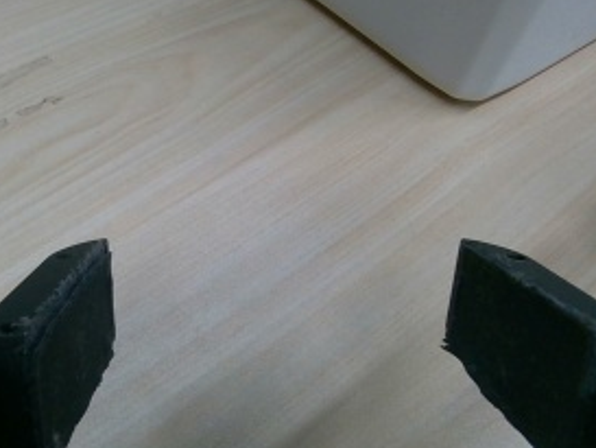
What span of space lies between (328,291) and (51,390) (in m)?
0.098

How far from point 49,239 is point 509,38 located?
0.555ft

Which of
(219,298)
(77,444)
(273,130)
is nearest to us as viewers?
(77,444)

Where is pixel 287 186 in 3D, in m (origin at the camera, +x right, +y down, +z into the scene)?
(-0.005, -0.013, 0.172)

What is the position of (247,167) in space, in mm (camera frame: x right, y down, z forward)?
(-19, -21, 175)

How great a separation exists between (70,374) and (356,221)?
11.3cm

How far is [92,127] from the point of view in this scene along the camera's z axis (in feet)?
0.590

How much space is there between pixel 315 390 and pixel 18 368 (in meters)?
0.090

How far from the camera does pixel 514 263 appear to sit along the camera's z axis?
8.9 centimetres

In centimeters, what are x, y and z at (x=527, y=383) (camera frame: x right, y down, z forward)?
(3.7, 2.6, 8.2)

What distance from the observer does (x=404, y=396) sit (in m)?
0.135

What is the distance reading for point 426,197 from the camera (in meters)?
0.174

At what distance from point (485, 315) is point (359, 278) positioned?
0.212 ft

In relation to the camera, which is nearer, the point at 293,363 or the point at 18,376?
the point at 18,376

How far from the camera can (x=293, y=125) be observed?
188 mm

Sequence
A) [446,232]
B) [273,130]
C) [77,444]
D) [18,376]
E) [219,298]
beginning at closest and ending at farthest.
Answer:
[18,376]
[77,444]
[219,298]
[446,232]
[273,130]

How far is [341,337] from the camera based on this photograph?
0.143m

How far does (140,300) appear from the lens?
143 millimetres

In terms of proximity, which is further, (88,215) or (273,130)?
(273,130)

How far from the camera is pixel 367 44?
219mm

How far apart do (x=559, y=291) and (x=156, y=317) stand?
0.346 ft

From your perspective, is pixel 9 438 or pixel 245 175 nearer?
pixel 9 438

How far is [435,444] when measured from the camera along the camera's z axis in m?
0.129
